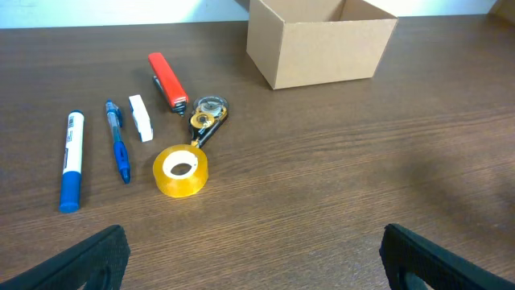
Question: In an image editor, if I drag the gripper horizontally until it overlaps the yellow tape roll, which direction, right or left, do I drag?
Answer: left

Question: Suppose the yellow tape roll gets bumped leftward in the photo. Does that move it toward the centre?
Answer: no

